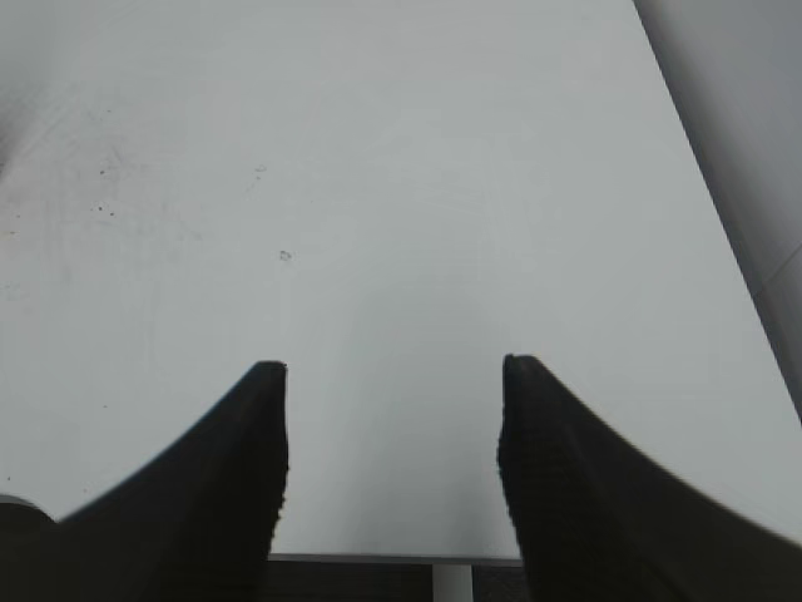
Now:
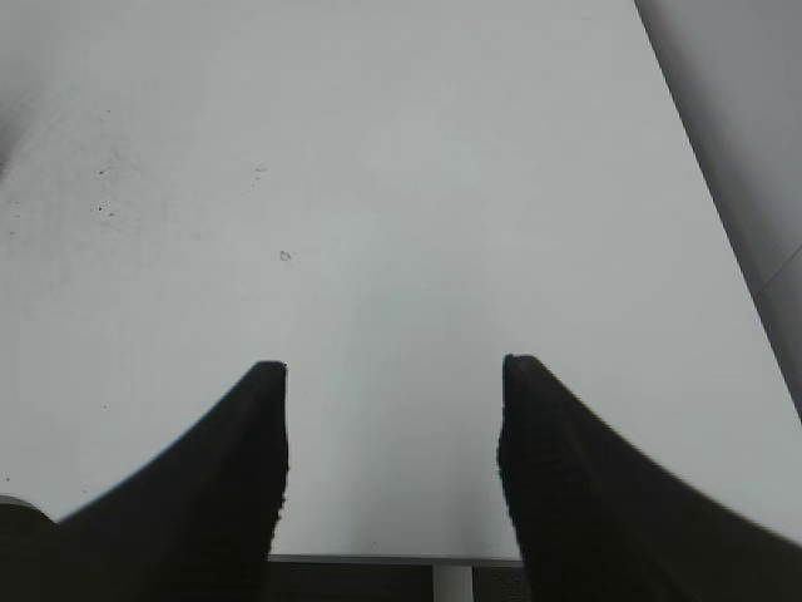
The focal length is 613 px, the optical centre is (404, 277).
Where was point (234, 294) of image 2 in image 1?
[235, 293]
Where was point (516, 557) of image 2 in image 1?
[516, 556]
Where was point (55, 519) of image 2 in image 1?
[56, 519]
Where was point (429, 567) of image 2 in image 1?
[428, 566]
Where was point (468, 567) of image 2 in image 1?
[467, 566]
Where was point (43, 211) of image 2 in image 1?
[43, 210]
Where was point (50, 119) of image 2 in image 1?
[50, 119]
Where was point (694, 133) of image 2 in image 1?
[694, 134]
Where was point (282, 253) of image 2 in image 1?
[282, 253]
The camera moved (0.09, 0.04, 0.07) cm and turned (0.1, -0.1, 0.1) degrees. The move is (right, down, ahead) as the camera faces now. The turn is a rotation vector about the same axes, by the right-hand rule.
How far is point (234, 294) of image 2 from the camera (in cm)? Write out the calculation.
Same point in image 1: (235, 293)
Lens distortion: small
Without the rotation = (235, 293) rotated by (-0.1, 0.1, -0.1) degrees = (236, 294)
Parallax in x = 236 - 234 = 2 px, too small to triangulate
Depth by eye ~ 38.7 cm
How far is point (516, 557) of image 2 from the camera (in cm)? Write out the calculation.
Same point in image 1: (516, 556)
Lens distortion: small
Without the rotation = (516, 556) rotated by (-0.1, 0.1, -0.1) degrees = (518, 557)
Parallax in x = 518 - 516 = 2 px, too small to triangulate
Depth by eye ~ 30.9 cm
